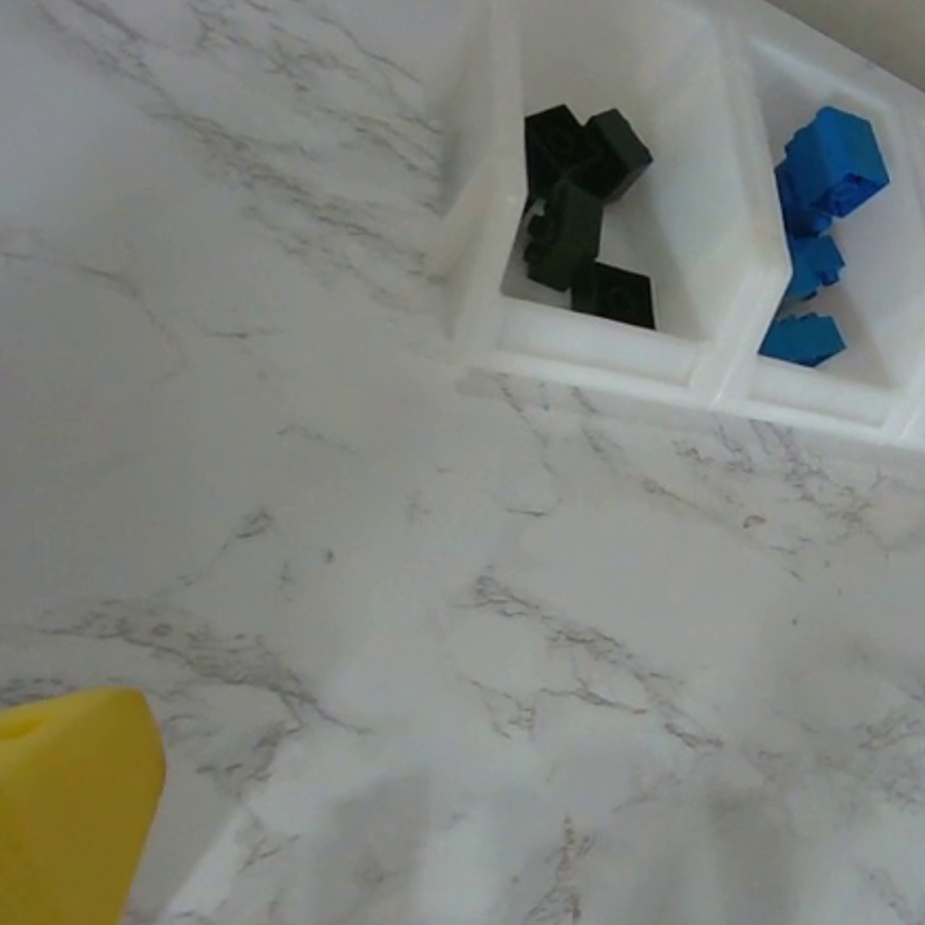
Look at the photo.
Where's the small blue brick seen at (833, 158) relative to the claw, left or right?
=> Should be right.
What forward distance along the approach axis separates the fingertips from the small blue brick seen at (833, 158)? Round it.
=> 36 centimeters in the pointing direction.
